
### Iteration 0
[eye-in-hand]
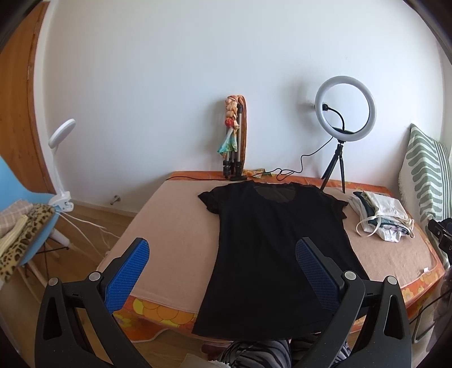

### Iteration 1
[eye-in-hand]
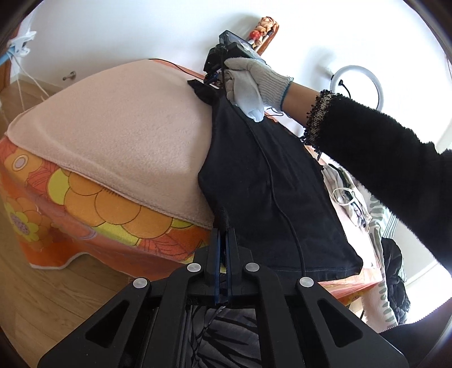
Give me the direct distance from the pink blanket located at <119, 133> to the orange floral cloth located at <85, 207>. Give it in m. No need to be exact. Around 0.11m.
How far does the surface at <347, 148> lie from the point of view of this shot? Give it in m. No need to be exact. Around 0.17m.
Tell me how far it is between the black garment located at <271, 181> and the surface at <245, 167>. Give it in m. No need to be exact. Around 0.05m.
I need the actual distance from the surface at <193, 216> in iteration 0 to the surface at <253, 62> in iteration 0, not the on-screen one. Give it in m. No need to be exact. Around 0.61m.
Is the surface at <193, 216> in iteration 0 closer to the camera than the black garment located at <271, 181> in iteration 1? No.
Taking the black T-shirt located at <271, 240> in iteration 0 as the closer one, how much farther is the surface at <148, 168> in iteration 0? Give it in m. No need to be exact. Around 0.44m.
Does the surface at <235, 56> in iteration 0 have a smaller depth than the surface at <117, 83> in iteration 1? No.
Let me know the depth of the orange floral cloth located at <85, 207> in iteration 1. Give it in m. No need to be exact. Around 0.11m.
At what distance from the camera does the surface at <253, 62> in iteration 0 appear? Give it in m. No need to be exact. Around 0.53m.
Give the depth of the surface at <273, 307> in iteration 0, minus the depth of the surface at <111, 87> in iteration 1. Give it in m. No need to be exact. 0.03m.
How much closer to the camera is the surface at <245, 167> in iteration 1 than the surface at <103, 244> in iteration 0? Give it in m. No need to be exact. 0.56m.
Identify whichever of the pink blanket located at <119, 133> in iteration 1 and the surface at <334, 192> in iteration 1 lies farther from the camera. The surface at <334, 192> in iteration 1.
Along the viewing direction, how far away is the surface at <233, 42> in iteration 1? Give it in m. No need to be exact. Around 0.25m.
